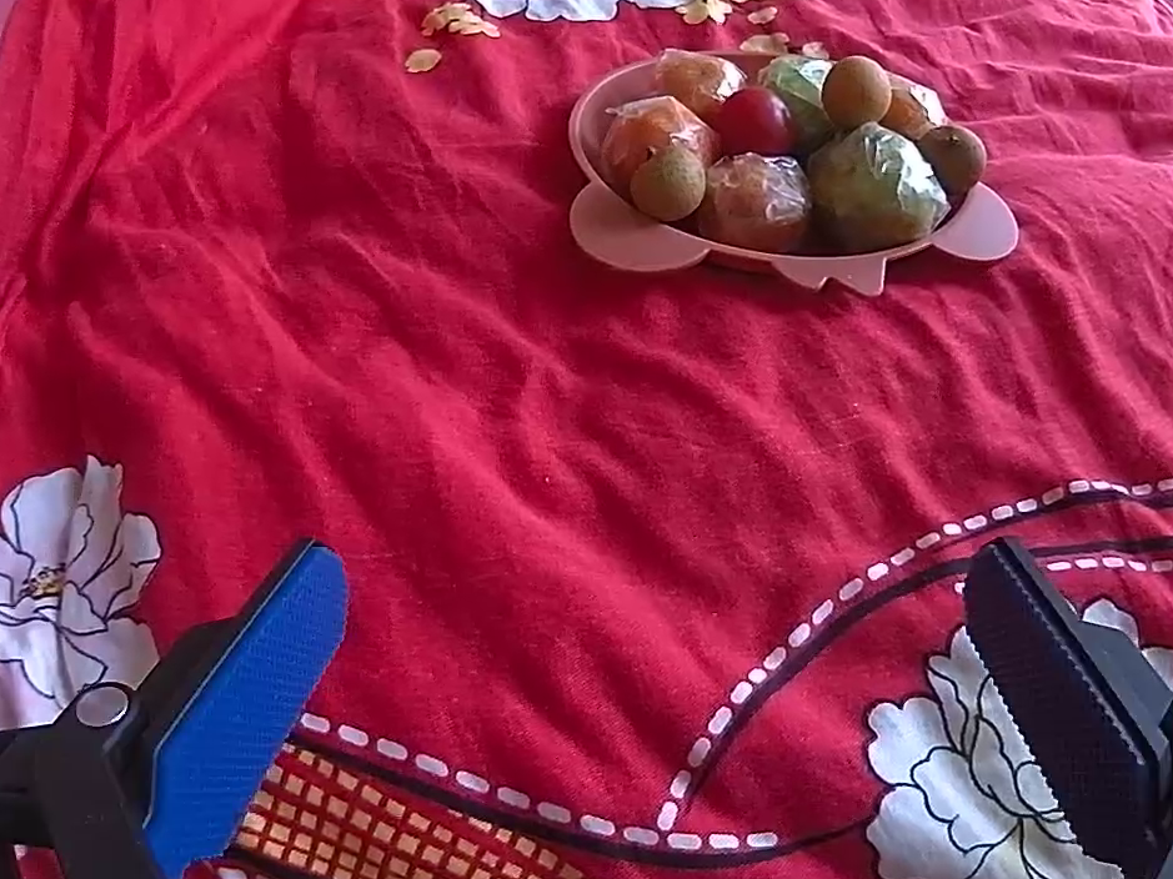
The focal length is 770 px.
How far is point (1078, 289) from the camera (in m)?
0.241
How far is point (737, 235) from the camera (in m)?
0.246
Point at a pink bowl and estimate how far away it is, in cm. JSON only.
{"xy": [606, 226], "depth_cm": 24.1}
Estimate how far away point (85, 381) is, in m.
0.191
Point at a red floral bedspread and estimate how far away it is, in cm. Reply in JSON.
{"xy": [655, 789], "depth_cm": 14.2}
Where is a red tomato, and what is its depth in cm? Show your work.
Pixel: (752, 119)
Edge pixels: (717, 121), (793, 121)
Span in the image = 793 - 717 = 76 px
True span: about 2.7 cm
Distance = focal length * true span / span in the image = 770 * 2.7 / 76 = 27.4 cm
